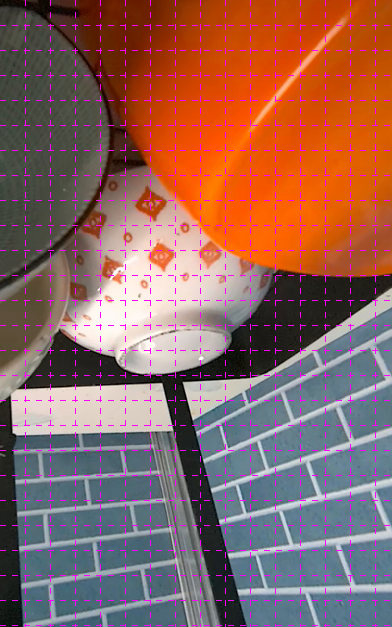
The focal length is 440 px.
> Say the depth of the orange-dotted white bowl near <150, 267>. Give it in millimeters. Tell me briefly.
170 mm, roughly.
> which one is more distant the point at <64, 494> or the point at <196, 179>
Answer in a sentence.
That's the point at <64, 494>.
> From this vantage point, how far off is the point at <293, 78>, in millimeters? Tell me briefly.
Depth: 69 mm.
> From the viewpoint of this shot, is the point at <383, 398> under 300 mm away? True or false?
False
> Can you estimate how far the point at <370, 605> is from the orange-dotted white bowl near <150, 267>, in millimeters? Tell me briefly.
Around 443 mm, point to point.
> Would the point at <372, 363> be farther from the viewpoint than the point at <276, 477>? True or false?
False
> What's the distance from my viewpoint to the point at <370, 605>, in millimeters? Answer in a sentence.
It's 459 mm away.
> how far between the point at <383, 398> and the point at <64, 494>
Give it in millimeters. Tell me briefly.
Just about 411 mm.
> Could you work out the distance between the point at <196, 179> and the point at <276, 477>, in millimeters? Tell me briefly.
530 mm
